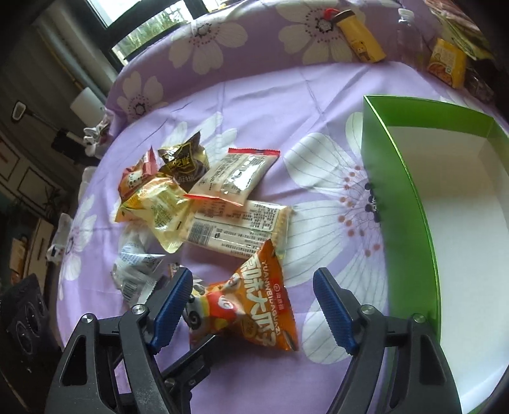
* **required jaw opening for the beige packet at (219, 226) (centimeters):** 4.5
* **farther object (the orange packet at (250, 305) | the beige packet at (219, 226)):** beige packet
